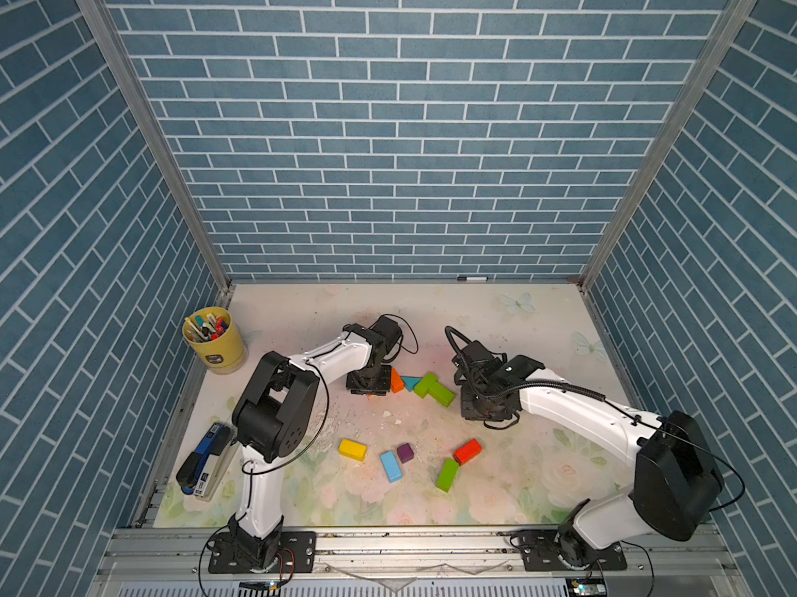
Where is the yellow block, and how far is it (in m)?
(356, 451), 0.871 m
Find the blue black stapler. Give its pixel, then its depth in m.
(200, 473), 0.813 m
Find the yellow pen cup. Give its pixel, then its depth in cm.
(211, 332), 98.2 cm
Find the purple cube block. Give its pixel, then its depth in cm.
(405, 453), 86.5 cm
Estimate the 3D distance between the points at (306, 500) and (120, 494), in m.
0.379
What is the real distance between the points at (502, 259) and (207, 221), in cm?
89.7
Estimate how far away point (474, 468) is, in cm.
86.3
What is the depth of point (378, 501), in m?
0.816
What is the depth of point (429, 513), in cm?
80.4
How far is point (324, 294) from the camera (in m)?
1.206
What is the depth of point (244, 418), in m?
0.541
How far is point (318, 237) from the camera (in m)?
1.143
